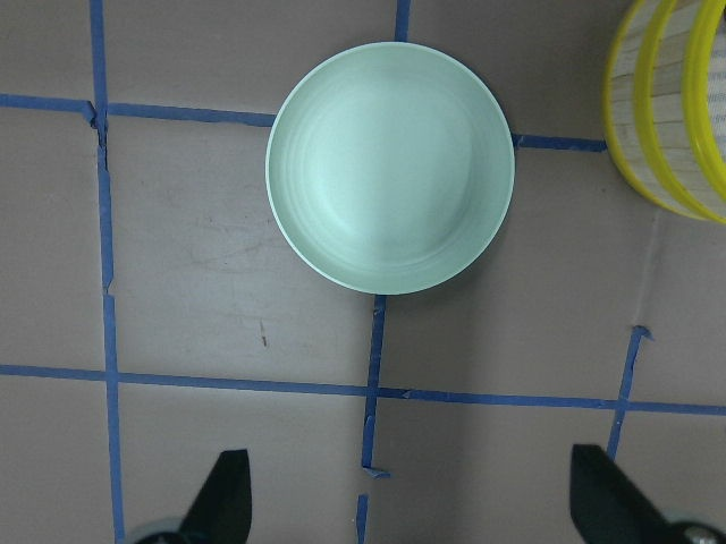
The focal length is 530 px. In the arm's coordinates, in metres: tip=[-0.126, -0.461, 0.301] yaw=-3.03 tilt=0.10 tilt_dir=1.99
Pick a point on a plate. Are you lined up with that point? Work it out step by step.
Plate: at (389, 170)
Going straight down, the gripper lands at: (372, 269)
Gap right in the image ≈ 0.016 m
Gap up in the image ≈ 0.084 m
Image right, in the arm's axes = (cos(yaw), sin(yaw)) = (cos(-3.03), sin(-3.03)) = (-0.994, -0.111)
Image up, in the arm's axes = (-sin(yaw), cos(yaw)) = (0.111, -0.994)
Move = gap right × image right + gap up × image up = 0.016 × (-0.994, -0.111) + 0.084 × (0.111, -0.994) = (-0.007, -0.085) m
New position = tip + move = (-0.126, -0.461) + (-0.007, -0.085) = (-0.133, -0.546) m
Distance to move = √((-0.007)² + (-0.085)²) = 0.085 m
Lined up (within 0.02 m)? 0.085 ≥ 0.02, so no
